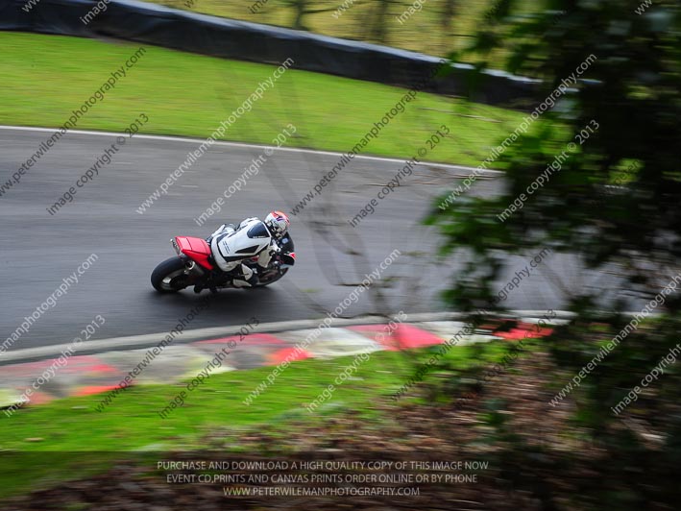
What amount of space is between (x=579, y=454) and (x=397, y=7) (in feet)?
72.9

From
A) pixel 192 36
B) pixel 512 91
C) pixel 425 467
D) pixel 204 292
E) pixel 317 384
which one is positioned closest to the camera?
pixel 512 91

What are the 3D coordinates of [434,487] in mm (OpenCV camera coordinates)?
(589, 1452, 4699)

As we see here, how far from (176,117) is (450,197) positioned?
46.6 feet

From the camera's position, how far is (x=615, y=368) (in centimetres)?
371

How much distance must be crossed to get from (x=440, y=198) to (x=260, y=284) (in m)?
6.50

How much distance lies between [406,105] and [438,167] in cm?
1285

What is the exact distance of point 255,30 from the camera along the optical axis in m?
19.9

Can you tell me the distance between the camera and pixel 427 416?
18.8 ft

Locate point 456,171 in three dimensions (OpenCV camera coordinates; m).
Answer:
(0.77, -0.56, 5.01)

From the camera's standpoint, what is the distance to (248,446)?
5.50 meters

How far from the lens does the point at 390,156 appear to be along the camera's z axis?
55.7 feet

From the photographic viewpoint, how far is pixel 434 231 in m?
4.09

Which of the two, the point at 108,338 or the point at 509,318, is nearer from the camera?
the point at 509,318

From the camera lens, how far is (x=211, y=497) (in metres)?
4.65

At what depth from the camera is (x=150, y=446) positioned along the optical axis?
5655 millimetres

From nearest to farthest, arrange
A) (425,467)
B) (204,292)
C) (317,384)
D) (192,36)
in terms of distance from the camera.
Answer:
(425,467)
(317,384)
(204,292)
(192,36)

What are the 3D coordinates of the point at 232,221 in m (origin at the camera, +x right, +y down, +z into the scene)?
(-1.78, -0.56, 12.34)

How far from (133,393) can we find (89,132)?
390 inches

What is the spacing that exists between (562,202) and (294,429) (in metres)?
3.06

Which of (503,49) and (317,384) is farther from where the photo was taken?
(317,384)

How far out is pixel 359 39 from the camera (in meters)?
23.7
